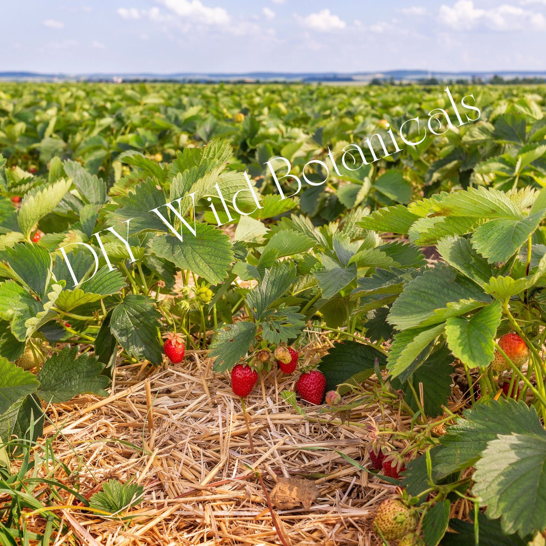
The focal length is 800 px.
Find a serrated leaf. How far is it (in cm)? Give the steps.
Location: (482, 432)
Opposite edges: (435, 459), (532, 406)
Apparent size = √((532 - 435)² + (459 - 406)²) = 111 px
Actual size ≈ 8.2 cm
Depth = focal length × actual size / apparent size = 800 × 8.2 / 111 = 59.1 cm
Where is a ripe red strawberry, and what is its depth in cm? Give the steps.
Location: (511, 352)
Opposite edges: (495, 371), (522, 339)
Apparent size = √((522 - 495)² + (371 - 339)²) = 42 px
Actual size ≈ 3.4 cm
Depth = focal length × actual size / apparent size = 800 × 3.4 / 42 = 64.8 cm
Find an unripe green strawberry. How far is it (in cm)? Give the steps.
Location: (394, 519)
Opposite edges: (377, 509), (413, 530)
Apparent size = √((413 - 377)² + (530 - 509)²) = 42 px
Actual size ≈ 3.0 cm
Depth = focal length × actual size / apparent size = 800 × 3.0 / 42 = 57.1 cm
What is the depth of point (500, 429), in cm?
58.6
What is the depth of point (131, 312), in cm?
79.4
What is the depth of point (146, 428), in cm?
77.1
